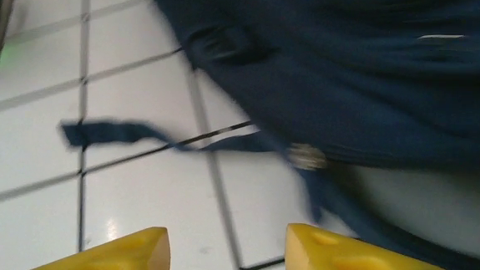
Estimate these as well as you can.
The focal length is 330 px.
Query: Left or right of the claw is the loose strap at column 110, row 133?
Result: Left
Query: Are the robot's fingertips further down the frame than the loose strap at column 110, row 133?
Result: Yes
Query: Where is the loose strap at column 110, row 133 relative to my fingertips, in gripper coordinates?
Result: 9.0 centimeters left, then 5.5 centimeters down, then 16.6 centimeters forward
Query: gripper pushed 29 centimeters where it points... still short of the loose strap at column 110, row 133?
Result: No
